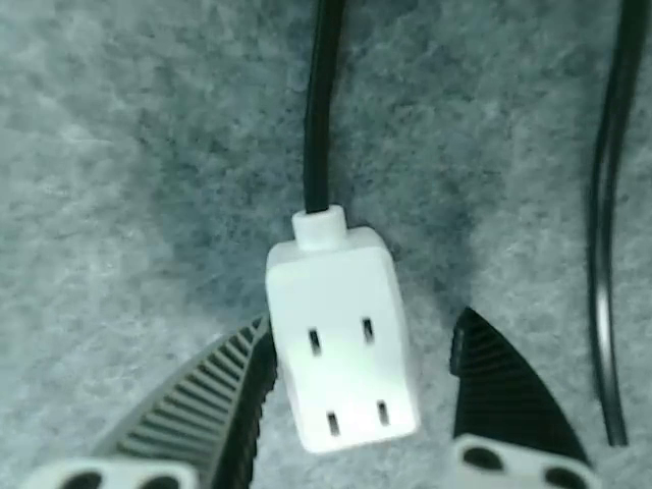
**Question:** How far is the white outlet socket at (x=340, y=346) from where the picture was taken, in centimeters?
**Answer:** 10.1 centimeters

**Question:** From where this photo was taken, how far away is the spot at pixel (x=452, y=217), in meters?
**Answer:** 0.114 meters

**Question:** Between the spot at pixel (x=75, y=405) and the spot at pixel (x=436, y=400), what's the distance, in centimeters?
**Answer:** 10.1 centimeters

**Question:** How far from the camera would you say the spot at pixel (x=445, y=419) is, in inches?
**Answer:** 5.5 inches

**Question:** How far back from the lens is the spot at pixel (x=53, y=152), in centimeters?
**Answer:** 9.9 centimeters

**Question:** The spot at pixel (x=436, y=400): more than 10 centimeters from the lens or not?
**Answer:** yes

